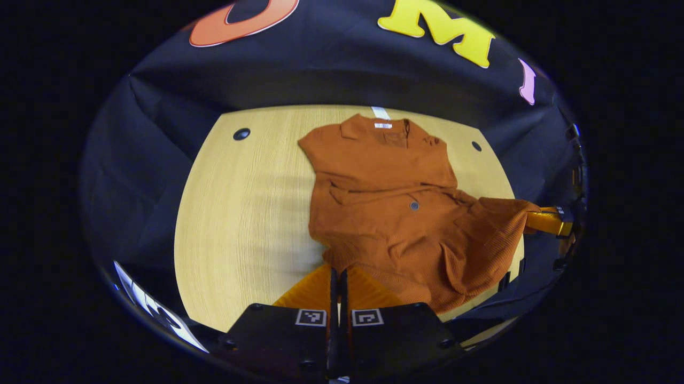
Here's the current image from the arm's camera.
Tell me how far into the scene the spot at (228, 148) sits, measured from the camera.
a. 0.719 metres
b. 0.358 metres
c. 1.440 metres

b

